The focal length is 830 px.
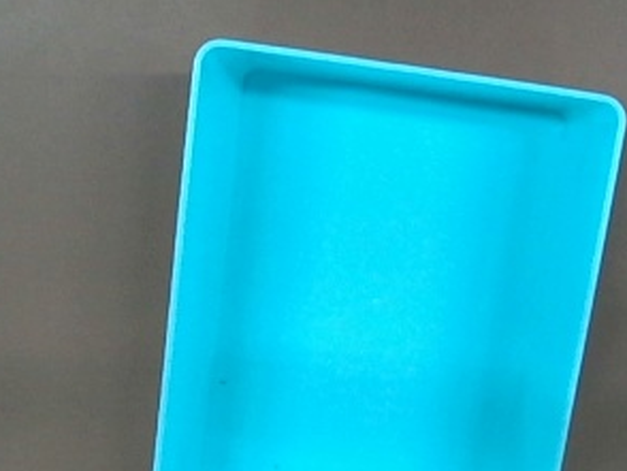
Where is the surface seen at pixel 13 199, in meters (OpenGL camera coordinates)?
(-0.201, 0.025, -0.576)

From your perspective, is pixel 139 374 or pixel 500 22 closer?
pixel 500 22

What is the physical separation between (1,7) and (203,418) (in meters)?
0.30

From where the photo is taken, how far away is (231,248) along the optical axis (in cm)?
56.5

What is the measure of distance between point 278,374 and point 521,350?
0.551 ft

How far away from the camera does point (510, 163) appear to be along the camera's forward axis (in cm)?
54.0

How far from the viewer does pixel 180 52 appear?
1.807 ft

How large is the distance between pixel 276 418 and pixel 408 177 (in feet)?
0.63

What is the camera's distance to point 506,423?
561 mm

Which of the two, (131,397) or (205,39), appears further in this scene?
(131,397)

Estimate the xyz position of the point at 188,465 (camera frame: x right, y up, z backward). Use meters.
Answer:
(-0.081, -0.151, -0.547)

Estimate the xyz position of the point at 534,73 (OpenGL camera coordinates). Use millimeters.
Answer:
(145, 106, -531)

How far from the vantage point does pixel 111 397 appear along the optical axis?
1.938 ft

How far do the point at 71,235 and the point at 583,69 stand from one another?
0.36 m

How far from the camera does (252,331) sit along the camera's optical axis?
0.57 metres

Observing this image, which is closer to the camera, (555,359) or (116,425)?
(555,359)

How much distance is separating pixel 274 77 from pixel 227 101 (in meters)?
0.04

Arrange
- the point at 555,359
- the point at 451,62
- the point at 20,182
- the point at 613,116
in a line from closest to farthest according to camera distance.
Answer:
1. the point at 613,116
2. the point at 555,359
3. the point at 451,62
4. the point at 20,182

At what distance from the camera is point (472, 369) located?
0.56 meters

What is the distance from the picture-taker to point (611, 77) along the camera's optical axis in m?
0.53

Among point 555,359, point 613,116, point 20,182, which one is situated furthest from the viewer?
point 20,182

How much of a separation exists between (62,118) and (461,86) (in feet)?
0.88

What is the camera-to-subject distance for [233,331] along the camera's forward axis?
0.57 metres
